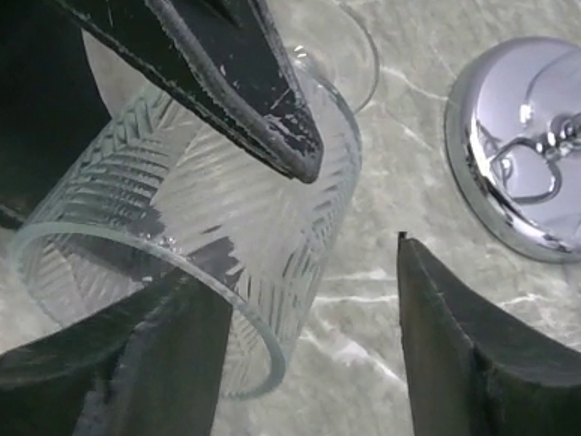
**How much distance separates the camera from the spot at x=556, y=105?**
35.3 centimetres

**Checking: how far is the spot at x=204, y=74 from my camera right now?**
11.9 centimetres

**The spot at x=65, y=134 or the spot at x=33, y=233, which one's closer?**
the spot at x=33, y=233

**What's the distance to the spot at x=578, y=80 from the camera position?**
36.3 centimetres

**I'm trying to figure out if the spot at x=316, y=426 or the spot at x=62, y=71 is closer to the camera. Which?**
the spot at x=62, y=71

